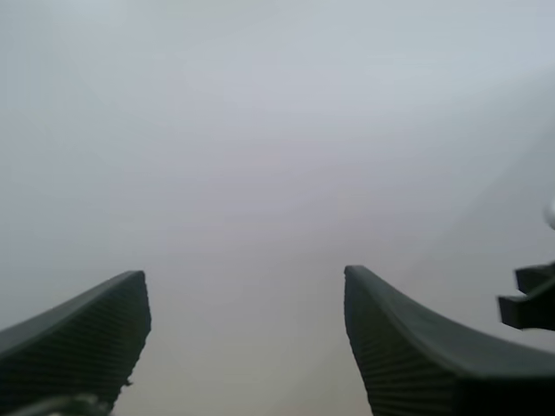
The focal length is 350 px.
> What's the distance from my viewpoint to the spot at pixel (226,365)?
The z-distance from the camera to the spot at pixel (226,365) is 0.555 metres.
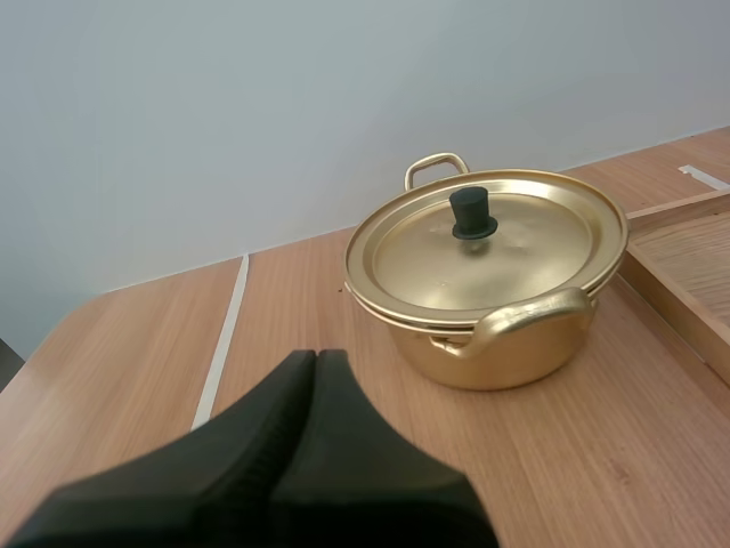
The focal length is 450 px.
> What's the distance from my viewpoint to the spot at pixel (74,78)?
The z-distance from the camera to the spot at pixel (74,78) is 0.392 metres.
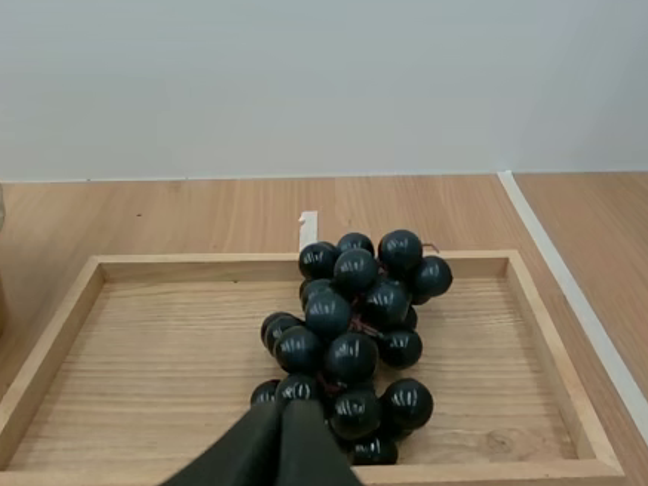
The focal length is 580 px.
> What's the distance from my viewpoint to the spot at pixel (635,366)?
The z-distance from the camera to the spot at pixel (635,366) is 0.295 metres.
